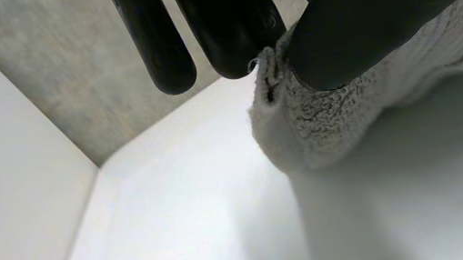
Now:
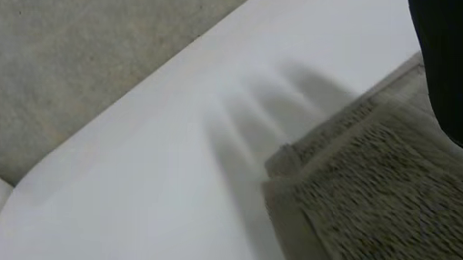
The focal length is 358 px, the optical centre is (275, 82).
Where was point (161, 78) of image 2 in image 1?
[210, 94]
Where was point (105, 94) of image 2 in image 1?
[167, 103]
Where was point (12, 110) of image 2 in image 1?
[103, 112]
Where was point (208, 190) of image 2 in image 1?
[254, 155]
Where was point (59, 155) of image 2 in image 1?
[134, 145]
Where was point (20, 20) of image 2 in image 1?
[117, 49]
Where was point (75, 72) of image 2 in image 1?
[148, 86]
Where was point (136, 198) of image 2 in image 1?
[207, 163]
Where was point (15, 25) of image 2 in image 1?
[114, 52]
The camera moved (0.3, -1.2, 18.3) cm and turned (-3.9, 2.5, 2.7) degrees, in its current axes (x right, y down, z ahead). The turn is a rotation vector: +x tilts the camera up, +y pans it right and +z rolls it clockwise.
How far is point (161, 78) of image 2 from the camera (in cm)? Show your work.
In image 1: (210, 94)
Lens distortion: small
Without the rotation = (210, 94) rotated by (3.9, -2.5, -2.7) degrees = (194, 73)
Parallax in x = 194 − 161 = 33 px
Pixels from centre = 194 − 275 = -81 px
Depth = (focal length × move right − pixels from centre × move ahead) / parallax = (358 × 0.3 − (-81) × 18.3) / 33 = (107.4 − (-1482.3)) / 33 = 1589.7 / 33 = 48.2 cm
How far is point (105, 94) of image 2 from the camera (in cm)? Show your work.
In image 1: (167, 103)
Lens distortion: small
Without the rotation = (167, 103) rotated by (3.9, -2.5, -2.7) degrees = (151, 84)
Parallax in x = 151 − 105 = 46 px
Pixels from centre = 151 − 275 = -124 px
Depth = (focal length × move right − pixels from centre × move ahead) / parallax = (358 × 0.3 − (-124) × 18.3) / 46 = (107.4 − (-2269.2)) / 46 = 2376.6 / 46 = 51.7 cm
